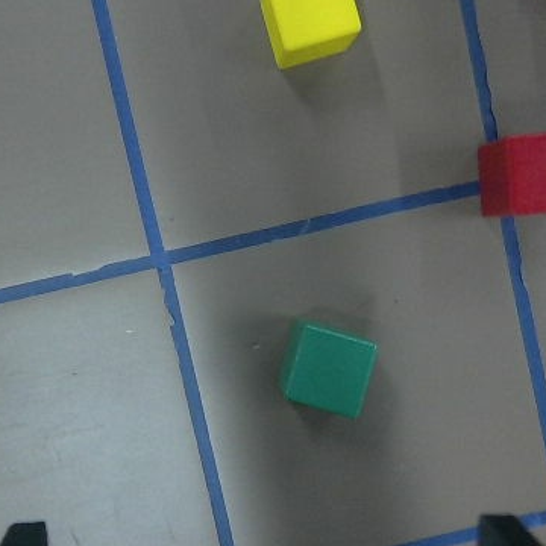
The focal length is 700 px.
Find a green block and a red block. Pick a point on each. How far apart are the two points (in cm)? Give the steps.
Green block: at (328, 366), depth ≈ 44.0 cm
Red block: at (530, 173), depth ≈ 43.3 cm
Offset in the image plane ≈ 17.2 cm
Depth offset = 44.0 − 43.3 = 0.7 cm
Distance = √(offset in the image plane² + depth offset²) = √(17.2² + 0.7²) = 17.2 cm
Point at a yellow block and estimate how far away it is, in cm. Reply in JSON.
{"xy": [311, 14], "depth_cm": 42.9}
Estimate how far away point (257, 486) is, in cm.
49.8
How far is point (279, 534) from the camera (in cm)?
50.0
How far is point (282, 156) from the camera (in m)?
0.483
